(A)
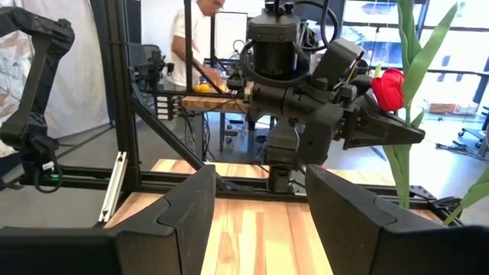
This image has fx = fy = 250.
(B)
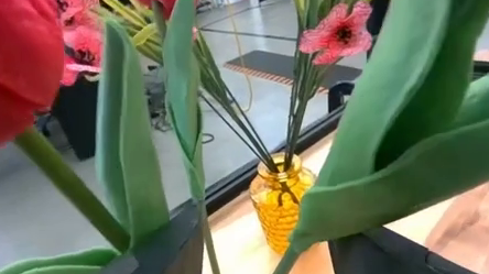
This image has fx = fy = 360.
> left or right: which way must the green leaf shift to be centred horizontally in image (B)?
Right.
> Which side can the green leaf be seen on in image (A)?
Right.
